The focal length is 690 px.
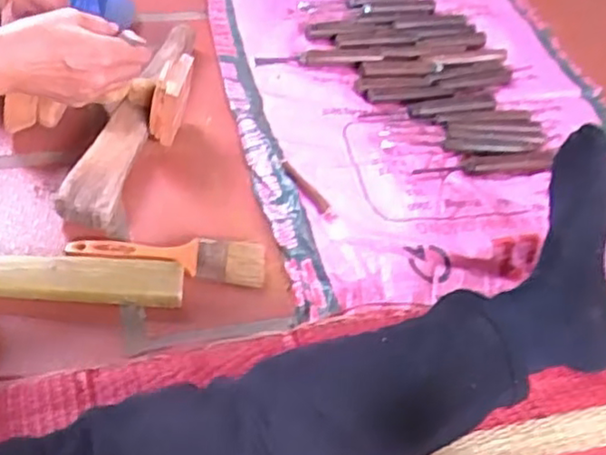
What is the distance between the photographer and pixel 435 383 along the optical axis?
20.19 inches

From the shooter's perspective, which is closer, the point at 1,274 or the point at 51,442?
the point at 51,442

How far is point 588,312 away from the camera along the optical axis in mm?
580

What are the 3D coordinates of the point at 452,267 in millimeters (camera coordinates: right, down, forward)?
(141, 38, 662)

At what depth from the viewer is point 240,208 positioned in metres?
0.691

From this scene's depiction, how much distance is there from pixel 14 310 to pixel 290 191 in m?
0.282

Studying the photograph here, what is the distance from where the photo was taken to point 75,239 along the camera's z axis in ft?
2.082

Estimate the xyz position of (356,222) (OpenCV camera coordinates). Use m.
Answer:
(0.053, -0.005, 0.687)

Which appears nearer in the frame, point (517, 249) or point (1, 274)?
point (1, 274)

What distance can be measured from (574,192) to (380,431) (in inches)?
10.99

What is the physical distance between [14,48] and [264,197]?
10.69 inches

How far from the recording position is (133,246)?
0.625 m

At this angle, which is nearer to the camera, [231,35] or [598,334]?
[598,334]

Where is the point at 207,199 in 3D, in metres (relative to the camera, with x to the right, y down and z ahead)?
(-0.097, -0.028, 0.701)

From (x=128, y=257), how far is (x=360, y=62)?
40.5 cm

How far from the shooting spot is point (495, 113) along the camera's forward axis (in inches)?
32.58

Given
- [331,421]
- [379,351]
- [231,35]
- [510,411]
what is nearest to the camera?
[331,421]

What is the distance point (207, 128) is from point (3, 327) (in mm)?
317

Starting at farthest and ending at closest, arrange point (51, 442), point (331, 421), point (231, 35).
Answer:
point (231, 35)
point (331, 421)
point (51, 442)

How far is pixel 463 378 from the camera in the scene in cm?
52.2

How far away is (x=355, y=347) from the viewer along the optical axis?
1.715ft

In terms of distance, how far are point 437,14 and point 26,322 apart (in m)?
0.678

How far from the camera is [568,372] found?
1.991 ft
